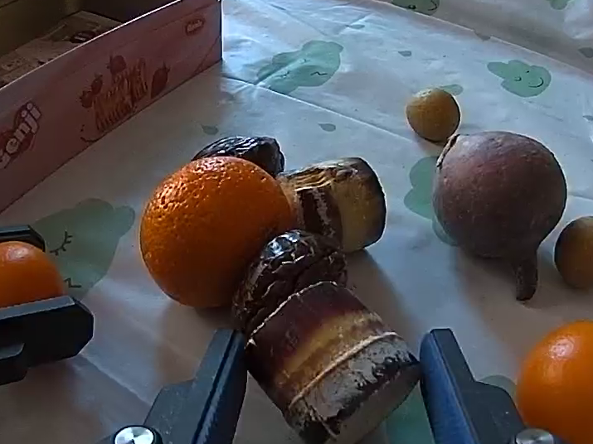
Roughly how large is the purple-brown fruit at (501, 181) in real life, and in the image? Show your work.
Physical size ≈ 4.4 cm
Opposite edges: (475, 255), (518, 135)
Size in pixels = √((518 − 475)² + (255 − 135)²) = 127 px
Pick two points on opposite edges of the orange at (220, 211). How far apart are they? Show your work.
Physical size ≈ 4.4 cm
Opposite edges: (159, 286), (258, 166)
Size in pixels = √((258 − 159)² + (286 − 166)²) = 156 px
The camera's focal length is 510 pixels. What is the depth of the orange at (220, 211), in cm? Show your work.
Distance from the camera = focal length × physical size ÷ size in pixels = 510 × 4.4 ÷ 156 = 14.4 cm
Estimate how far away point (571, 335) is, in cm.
12.3
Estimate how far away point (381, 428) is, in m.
0.128
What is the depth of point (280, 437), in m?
0.124
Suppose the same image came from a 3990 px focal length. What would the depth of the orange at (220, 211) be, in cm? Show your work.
Distance from the camera = focal length × physical size ÷ size in pixels = 3990 × 4.4 ÷ 156 = 112.5 cm
